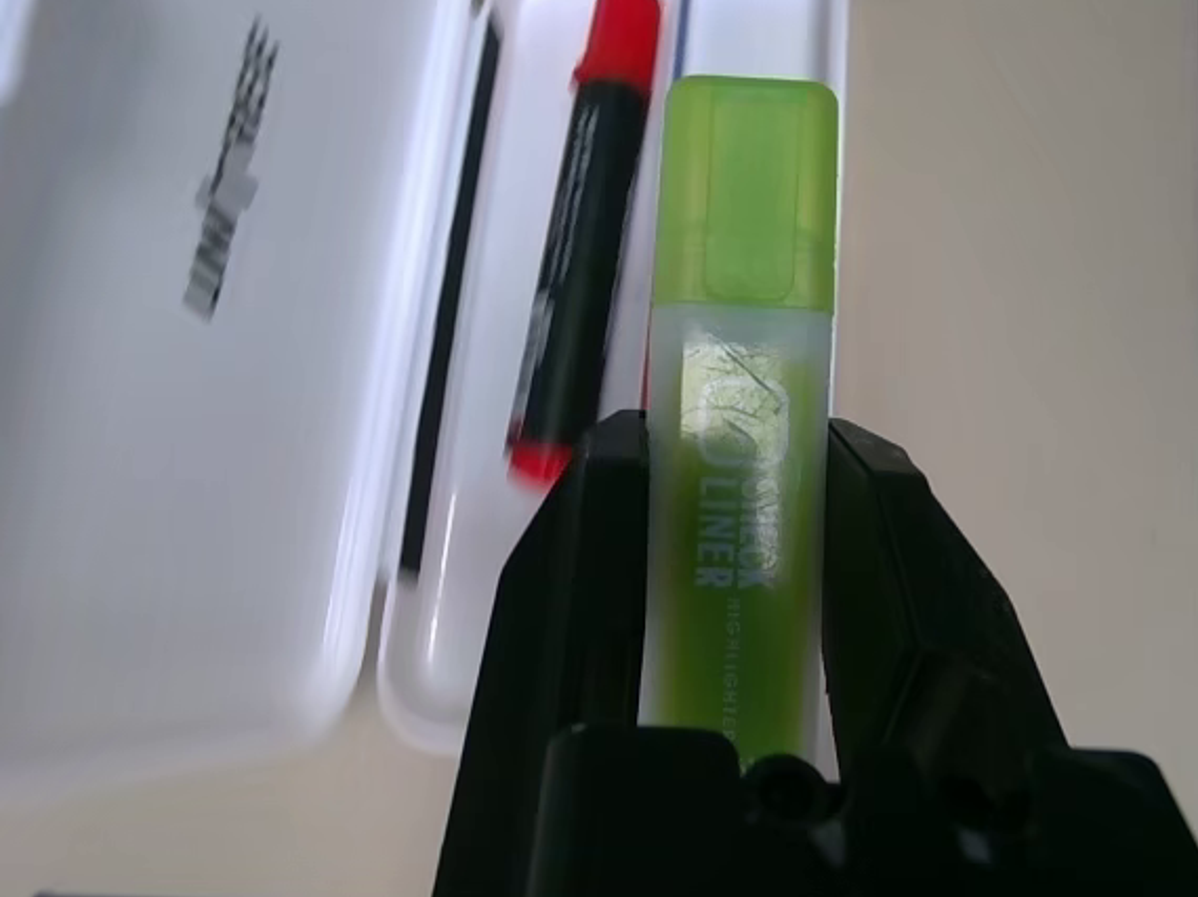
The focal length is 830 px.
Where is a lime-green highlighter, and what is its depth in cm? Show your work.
Position in the image: (745, 257)
Edges: (649, 418), (825, 425)
Apparent size = √((825 - 649)² + (425 - 418)²) = 176 px
Actual size ≈ 2.4 cm
Depth = focal length × actual size / apparent size = 830 × 2.4 / 176 = 11.3 cm
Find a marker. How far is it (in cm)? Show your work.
Position in the image: (558, 393)
Edges: (551, 223), (621, 236)
Apparent size = √((621 - 551)² + (236 - 223)²) = 71 px
Actual size ≈ 1.6 cm
Depth = focal length × actual size / apparent size = 830 × 1.6 / 71 = 18.7 cm
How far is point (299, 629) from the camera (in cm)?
15.8
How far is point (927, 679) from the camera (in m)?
0.08
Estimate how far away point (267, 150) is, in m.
0.15
